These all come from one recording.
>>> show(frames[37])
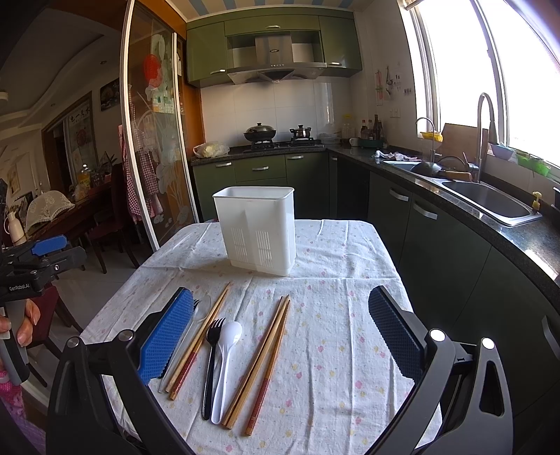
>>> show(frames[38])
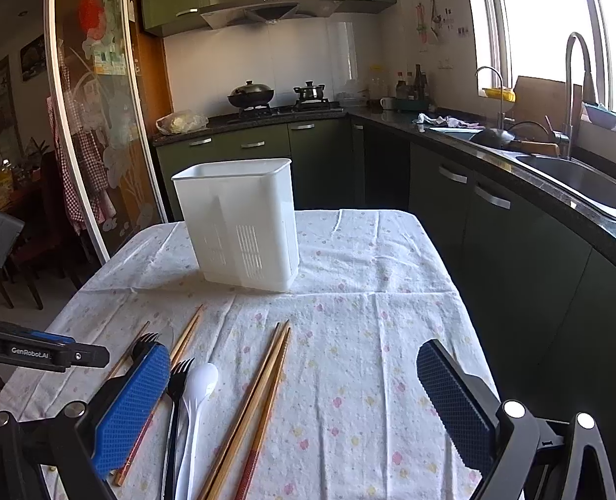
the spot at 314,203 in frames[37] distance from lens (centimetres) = 207
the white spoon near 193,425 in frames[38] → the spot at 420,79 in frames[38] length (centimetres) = 205
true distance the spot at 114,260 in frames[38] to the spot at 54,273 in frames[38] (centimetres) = 225
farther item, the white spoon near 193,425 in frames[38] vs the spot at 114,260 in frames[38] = spot at 114,260 in frames[38]
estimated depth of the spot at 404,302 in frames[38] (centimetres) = 34
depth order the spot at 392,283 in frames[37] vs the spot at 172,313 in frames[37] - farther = spot at 392,283 in frames[37]
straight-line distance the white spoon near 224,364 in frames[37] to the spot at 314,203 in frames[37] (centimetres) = 193
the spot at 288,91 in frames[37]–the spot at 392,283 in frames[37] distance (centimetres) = 237
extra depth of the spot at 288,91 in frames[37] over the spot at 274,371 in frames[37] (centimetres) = 182
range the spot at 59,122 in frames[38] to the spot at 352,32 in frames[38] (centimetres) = 216
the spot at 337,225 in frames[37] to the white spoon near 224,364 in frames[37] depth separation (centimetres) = 34
